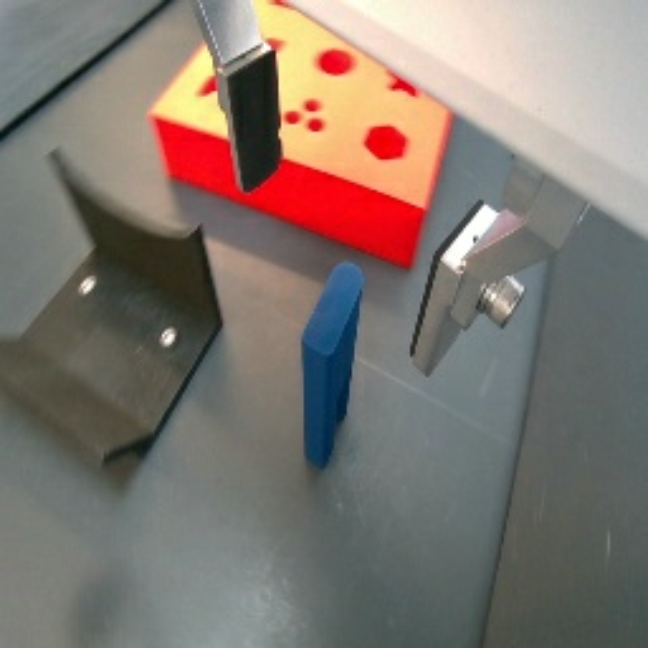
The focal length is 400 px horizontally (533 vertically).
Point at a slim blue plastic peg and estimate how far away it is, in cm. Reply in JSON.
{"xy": [330, 368], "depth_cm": 17.0}
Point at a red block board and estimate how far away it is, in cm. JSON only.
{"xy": [315, 196], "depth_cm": 30.7}
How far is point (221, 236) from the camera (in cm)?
32.9
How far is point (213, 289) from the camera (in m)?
0.264
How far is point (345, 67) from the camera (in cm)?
37.2
